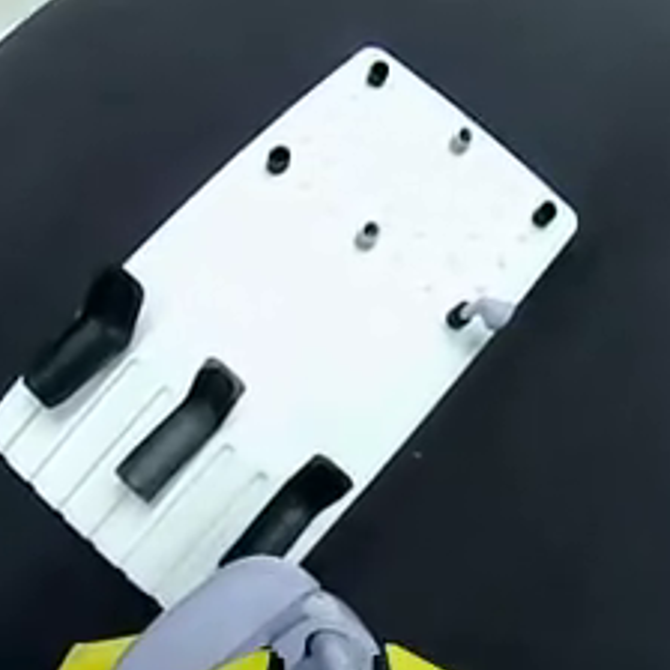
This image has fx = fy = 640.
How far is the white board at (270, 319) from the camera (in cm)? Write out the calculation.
Actual size ~ 15.9 cm
Endpoints: (165, 221), (401, 441)
Size in pixels = sqrt((401 - 165)**2 + (441 - 221)**2) = 323 px
Distance = focal length * actual size / size in pixels = 640 * 15.9 / 323 = 31.5 cm
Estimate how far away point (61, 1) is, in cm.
29.9
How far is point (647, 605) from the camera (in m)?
0.320
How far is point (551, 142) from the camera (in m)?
0.335
